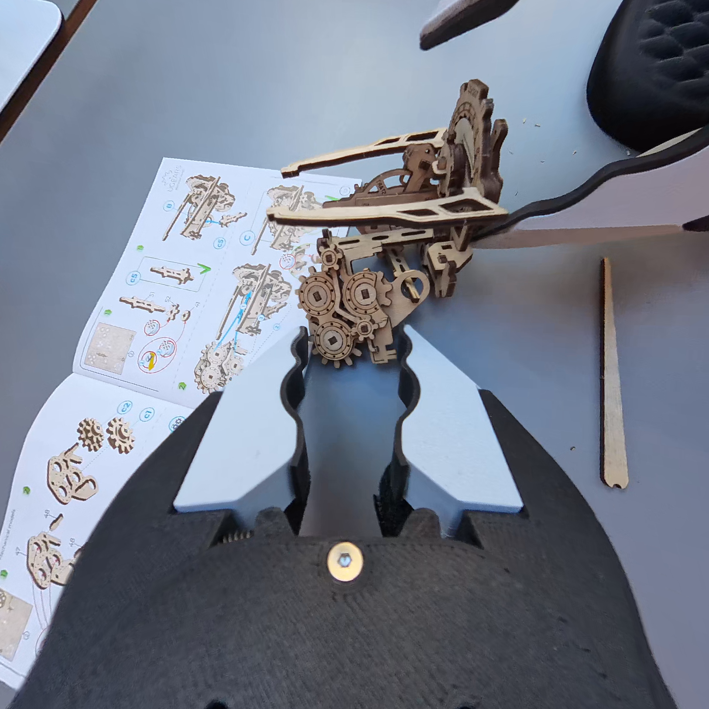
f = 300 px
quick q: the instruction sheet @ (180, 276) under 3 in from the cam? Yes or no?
no

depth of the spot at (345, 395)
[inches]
It's 6.0 in away.

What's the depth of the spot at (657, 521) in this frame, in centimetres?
It's 12.2 cm away.

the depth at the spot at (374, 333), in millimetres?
Roughly 137 mm.

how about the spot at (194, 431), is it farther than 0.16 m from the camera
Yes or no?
no

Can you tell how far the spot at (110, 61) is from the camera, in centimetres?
Looks like 23.2 cm.

